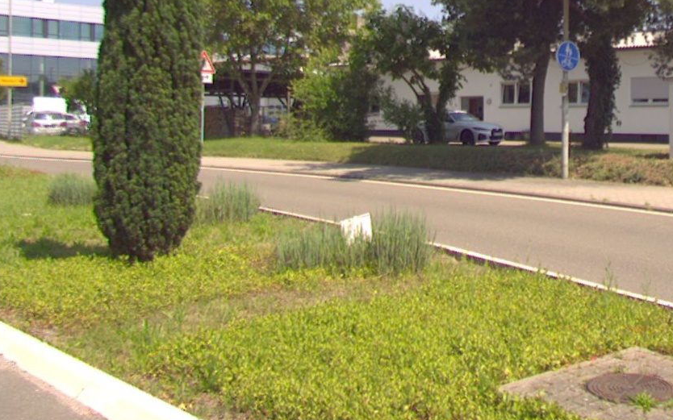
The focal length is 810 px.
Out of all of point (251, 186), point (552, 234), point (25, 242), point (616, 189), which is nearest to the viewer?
point (552, 234)

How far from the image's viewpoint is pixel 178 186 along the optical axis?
780 cm

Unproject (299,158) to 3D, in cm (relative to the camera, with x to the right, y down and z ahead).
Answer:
(-105, -152, 2506)

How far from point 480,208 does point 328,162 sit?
38.8 ft

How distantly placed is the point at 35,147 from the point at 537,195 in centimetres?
3045

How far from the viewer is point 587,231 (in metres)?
9.83

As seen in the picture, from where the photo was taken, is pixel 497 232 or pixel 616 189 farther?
pixel 616 189

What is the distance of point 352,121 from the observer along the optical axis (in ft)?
99.7

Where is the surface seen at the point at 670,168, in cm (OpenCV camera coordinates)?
(621, -67, 1431)

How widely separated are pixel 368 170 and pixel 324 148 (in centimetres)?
466

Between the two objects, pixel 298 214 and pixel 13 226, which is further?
pixel 298 214

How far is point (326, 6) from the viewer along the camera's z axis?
3885 cm

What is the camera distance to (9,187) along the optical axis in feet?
58.7

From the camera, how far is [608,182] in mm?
15206

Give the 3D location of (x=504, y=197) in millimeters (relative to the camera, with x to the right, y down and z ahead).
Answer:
(2892, -185, 13773)

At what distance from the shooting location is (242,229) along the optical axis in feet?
36.7

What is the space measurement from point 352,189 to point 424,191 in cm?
158

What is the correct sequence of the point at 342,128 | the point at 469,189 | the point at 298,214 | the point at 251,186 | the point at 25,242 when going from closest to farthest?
the point at 25,242 < the point at 251,186 < the point at 298,214 < the point at 469,189 < the point at 342,128

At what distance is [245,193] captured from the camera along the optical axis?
37.6ft

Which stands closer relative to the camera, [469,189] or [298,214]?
[298,214]

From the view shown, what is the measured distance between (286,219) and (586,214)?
4.28m

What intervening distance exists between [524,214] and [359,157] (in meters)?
11.7

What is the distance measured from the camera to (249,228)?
429 inches
